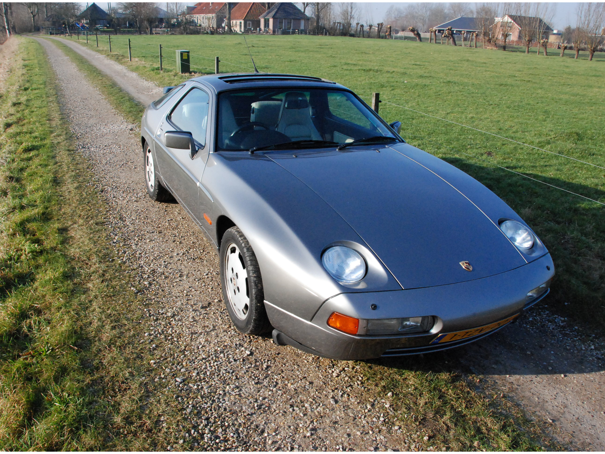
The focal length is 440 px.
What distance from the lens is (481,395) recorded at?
7.88ft

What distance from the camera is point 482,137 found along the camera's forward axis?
875cm

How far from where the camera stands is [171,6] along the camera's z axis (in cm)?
7352

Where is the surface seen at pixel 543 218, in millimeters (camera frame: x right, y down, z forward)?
(2596, -91, 4774)

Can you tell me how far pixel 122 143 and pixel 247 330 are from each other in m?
5.73

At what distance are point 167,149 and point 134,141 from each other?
387 cm

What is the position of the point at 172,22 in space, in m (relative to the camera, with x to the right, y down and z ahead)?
(-19.21, -30.21, 64.45)

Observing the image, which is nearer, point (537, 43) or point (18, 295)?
point (18, 295)

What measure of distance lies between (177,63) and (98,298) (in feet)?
45.9

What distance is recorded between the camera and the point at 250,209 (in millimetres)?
2639

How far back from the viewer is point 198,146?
3457mm

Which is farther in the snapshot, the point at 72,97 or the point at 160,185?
the point at 72,97

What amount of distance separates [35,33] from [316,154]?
74.0 meters

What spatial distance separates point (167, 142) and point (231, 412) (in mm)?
2097

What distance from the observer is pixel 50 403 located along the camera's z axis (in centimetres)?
222

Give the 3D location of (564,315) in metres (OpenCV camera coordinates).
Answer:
(1.89, 0.64, 3.19)

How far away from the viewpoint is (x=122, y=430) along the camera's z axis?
2089mm

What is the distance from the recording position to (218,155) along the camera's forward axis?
3.23 metres

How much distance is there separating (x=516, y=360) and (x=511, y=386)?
0.85ft

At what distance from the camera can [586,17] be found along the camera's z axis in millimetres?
41938

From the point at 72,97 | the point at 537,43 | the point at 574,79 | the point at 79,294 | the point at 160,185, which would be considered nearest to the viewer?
the point at 79,294

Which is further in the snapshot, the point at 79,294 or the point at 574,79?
the point at 574,79

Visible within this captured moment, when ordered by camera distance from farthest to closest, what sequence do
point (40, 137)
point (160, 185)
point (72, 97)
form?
1. point (72, 97)
2. point (40, 137)
3. point (160, 185)
